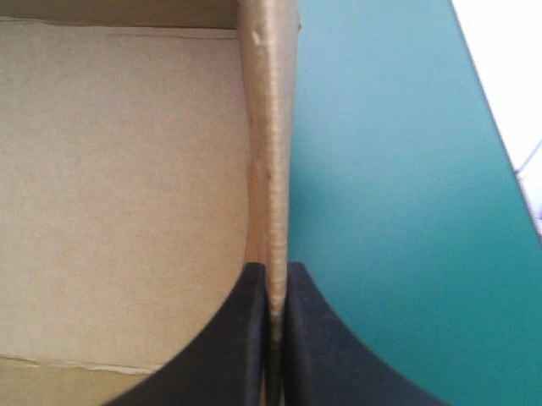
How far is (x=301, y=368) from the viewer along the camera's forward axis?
72mm

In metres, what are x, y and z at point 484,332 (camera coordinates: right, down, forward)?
(0.131, 0.091, 0.257)

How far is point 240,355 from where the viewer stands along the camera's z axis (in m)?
0.07

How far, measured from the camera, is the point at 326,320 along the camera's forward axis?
0.09 m

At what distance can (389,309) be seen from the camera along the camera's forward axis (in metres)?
0.25

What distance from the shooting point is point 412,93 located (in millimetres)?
239

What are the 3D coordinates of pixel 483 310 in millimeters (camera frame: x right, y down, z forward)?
(129, 77, 255)

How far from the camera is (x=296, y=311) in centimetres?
9.1

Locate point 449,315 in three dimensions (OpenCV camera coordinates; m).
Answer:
(0.108, 0.080, 0.255)

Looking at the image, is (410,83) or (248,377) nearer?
(248,377)

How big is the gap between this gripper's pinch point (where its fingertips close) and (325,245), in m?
0.13

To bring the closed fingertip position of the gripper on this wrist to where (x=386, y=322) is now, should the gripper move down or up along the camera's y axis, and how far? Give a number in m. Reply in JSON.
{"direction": "down", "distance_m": 0.052}

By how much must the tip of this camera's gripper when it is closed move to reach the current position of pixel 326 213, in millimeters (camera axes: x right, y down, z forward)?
(32, -14, 123)

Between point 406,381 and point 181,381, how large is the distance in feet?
0.12

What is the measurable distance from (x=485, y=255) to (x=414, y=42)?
5.18 inches

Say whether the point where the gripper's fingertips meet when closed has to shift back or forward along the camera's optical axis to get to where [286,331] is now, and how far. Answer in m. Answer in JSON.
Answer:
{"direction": "back", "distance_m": 0.026}

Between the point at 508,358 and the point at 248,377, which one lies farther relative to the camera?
the point at 508,358

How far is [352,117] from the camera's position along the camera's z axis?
0.24 meters

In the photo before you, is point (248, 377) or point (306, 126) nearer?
point (248, 377)

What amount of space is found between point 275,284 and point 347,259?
0.509ft

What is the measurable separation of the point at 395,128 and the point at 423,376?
153mm

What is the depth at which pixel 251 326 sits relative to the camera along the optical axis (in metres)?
0.08

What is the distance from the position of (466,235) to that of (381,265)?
0.173 feet

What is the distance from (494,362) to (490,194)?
4.12 inches

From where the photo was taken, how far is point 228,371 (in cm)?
6.8
